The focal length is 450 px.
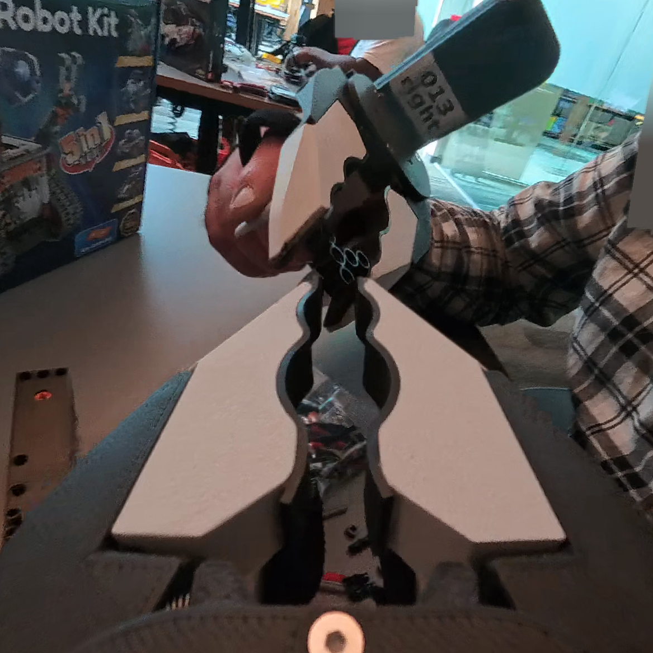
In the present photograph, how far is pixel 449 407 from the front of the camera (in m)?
0.085

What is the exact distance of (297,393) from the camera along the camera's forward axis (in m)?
0.105

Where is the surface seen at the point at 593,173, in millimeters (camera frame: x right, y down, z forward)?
(228, -128, 375)

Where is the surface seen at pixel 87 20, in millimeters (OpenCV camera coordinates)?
(-171, -221, 335)

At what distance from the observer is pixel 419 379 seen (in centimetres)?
9.2

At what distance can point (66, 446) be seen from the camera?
0.706ft

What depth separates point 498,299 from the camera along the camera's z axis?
446 millimetres

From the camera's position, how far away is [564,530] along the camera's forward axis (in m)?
0.063

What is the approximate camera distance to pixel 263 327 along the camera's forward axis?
109 millimetres

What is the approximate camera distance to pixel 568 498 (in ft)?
0.221

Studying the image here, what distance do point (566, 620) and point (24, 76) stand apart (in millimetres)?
400

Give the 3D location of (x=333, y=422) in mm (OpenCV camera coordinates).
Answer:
(6, 71, 328)

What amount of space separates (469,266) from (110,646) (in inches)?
16.17

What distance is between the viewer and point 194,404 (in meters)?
0.087
